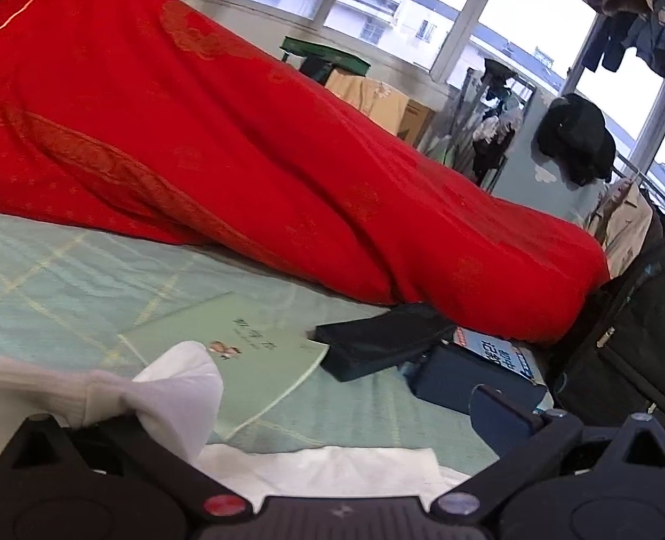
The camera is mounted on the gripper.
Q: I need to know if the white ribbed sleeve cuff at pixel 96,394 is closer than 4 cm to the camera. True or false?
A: False
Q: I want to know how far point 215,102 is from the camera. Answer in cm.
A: 57.7
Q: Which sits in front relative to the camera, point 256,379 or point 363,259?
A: point 256,379
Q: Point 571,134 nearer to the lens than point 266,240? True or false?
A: False
